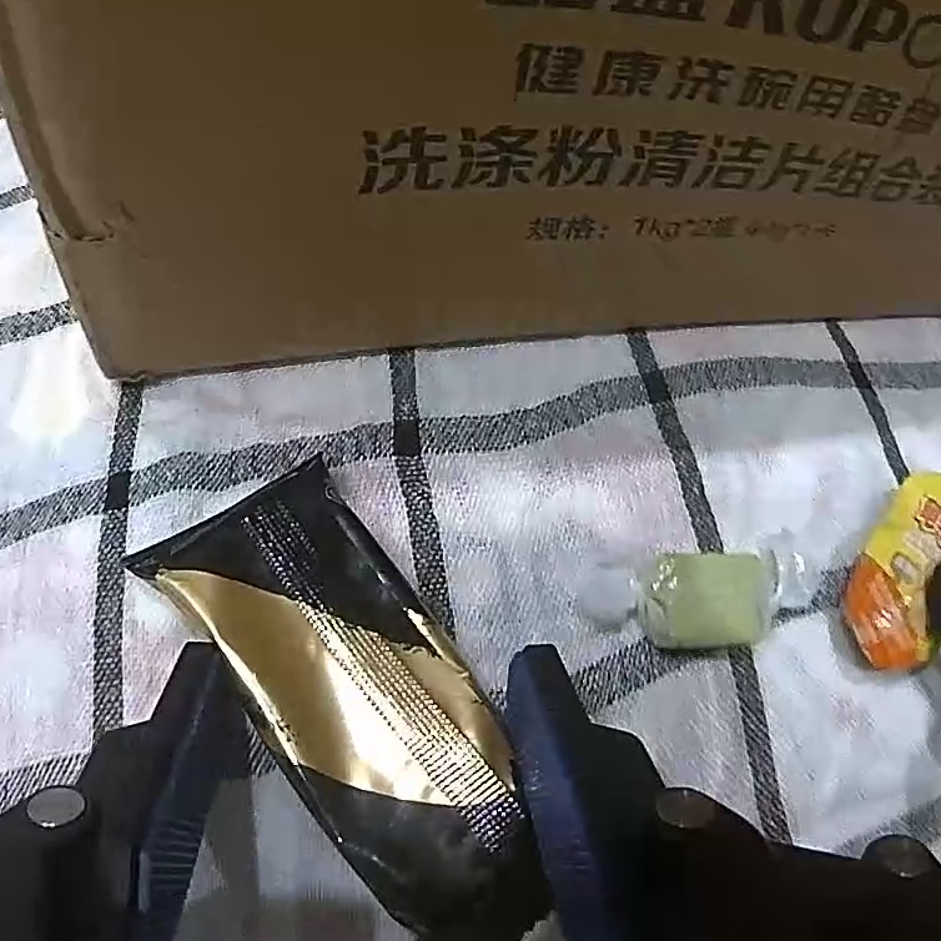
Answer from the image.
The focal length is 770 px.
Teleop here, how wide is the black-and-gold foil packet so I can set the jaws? approximately 3.3 centimetres
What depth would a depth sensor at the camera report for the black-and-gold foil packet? approximately 11.4 centimetres
